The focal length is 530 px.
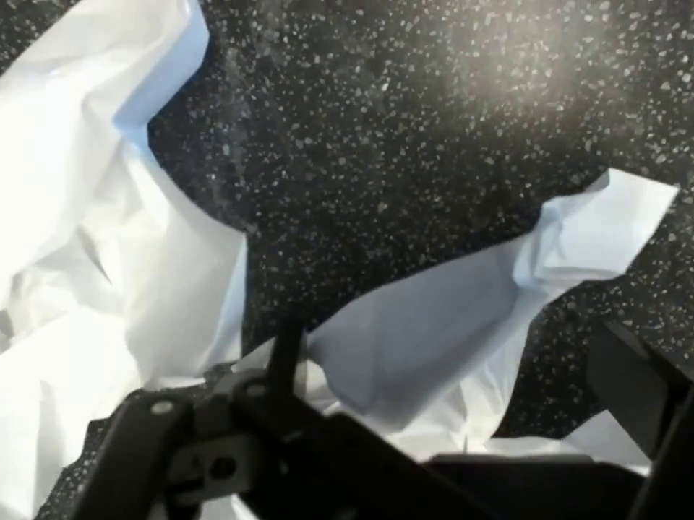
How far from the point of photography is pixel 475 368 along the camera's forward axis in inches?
7.52

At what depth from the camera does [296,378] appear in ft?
0.41

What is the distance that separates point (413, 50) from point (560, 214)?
77 millimetres

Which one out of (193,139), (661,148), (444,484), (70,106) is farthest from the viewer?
(193,139)

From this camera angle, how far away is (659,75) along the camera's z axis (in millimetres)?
176

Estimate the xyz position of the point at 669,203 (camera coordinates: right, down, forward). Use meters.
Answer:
(0.111, -0.020, 0.183)

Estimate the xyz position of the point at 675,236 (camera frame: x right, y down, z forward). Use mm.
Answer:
(115, -8, 186)

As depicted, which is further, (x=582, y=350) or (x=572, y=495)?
(x=582, y=350)

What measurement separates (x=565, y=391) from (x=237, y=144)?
15.8cm

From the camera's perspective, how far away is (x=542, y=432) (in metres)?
0.21

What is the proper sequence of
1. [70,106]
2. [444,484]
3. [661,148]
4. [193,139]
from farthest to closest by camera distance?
1. [193,139]
2. [661,148]
3. [70,106]
4. [444,484]

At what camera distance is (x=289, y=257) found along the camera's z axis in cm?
21.0

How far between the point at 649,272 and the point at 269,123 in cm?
14.9

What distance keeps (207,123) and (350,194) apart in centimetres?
6.1

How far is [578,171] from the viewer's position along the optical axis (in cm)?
18.6

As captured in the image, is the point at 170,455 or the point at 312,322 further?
the point at 312,322

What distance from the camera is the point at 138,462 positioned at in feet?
0.30

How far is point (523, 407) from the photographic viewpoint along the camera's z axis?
20.7 cm

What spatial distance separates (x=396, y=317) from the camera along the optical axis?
19.9 centimetres

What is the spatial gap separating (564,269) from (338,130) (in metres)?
0.10

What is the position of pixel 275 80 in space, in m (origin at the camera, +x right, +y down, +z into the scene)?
(-0.027, -0.067, 0.197)

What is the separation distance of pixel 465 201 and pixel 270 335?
0.311ft
